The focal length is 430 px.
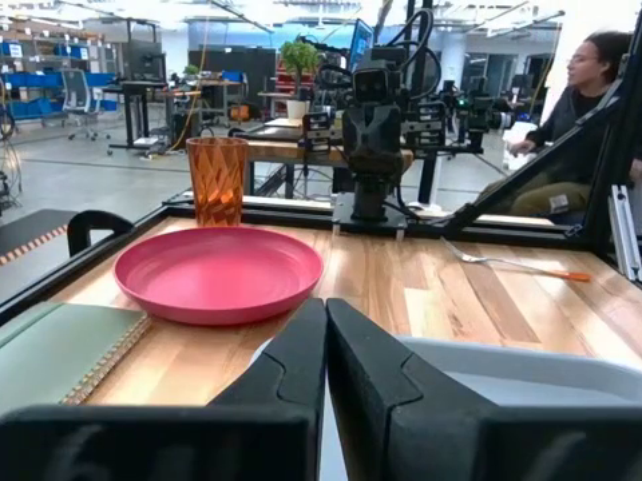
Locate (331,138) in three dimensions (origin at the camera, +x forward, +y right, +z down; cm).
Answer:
(62.5, 1.3, -14.6)

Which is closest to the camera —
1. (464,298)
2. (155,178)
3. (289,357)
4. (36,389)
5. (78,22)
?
(289,357)

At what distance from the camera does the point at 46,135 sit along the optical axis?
576.2 centimetres

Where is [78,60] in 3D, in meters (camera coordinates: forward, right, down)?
(5.177, -3.034, -2.248)

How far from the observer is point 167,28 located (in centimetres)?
512.8

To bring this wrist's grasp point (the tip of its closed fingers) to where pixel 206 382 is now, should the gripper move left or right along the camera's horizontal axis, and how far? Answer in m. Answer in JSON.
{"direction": "left", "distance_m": 0.099}

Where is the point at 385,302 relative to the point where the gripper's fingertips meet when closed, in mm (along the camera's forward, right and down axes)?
(414, 74, 54)

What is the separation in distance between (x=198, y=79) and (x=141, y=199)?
2.248 m

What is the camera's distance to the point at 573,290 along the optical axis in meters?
0.588

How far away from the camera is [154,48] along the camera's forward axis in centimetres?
516.3

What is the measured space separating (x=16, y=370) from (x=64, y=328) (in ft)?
0.212

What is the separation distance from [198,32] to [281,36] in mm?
1027

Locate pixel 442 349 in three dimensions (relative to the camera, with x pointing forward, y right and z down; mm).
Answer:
(400, 109, 99)

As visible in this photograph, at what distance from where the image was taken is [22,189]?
3768 mm

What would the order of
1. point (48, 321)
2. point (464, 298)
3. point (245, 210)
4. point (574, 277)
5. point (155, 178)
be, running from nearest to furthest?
point (48, 321), point (464, 298), point (574, 277), point (245, 210), point (155, 178)

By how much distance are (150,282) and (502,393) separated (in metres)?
0.397

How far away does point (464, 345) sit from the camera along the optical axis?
39.9 centimetres

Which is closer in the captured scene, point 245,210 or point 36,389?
point 36,389

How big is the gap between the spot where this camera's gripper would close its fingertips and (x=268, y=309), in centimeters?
33.7

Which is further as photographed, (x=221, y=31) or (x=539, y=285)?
(x=221, y=31)

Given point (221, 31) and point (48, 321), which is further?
point (221, 31)

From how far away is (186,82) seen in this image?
528.1 centimetres

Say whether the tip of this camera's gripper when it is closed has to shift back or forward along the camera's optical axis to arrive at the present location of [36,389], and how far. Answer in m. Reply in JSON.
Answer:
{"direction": "forward", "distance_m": 0.210}

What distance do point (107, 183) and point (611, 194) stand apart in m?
4.310

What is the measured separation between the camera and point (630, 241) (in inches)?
25.98

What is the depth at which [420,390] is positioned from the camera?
63 millimetres

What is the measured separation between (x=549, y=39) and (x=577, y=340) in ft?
16.303
